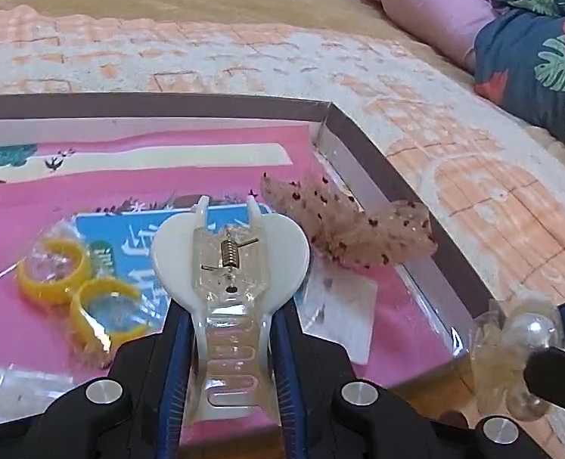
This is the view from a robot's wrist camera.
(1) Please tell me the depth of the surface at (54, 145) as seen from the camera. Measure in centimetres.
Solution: 27.7 cm
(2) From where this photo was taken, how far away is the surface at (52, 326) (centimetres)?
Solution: 19.0 cm
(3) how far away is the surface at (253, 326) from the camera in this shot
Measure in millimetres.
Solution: 106 mm
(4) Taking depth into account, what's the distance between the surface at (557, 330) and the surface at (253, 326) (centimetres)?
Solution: 11.9 cm
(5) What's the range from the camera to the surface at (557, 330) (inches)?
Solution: 5.9 in
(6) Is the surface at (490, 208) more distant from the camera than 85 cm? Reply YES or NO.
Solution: NO
